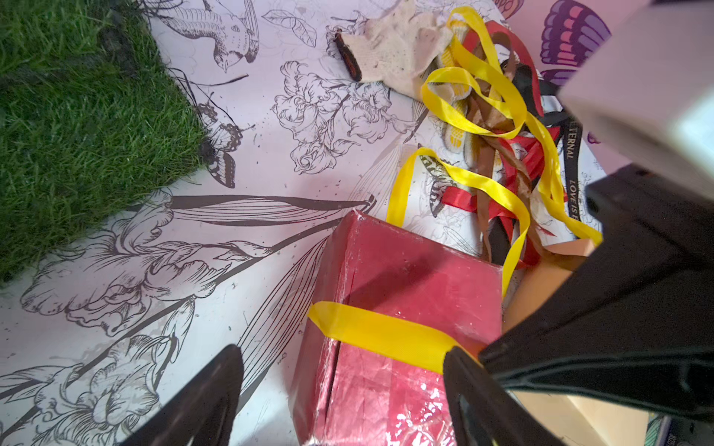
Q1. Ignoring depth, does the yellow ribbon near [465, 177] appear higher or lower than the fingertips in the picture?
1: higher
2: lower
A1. 1

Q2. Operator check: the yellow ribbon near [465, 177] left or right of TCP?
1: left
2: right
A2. 2

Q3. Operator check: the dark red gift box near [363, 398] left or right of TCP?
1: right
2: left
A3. 1

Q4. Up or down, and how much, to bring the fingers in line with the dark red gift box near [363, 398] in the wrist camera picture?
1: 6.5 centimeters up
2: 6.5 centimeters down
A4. 2

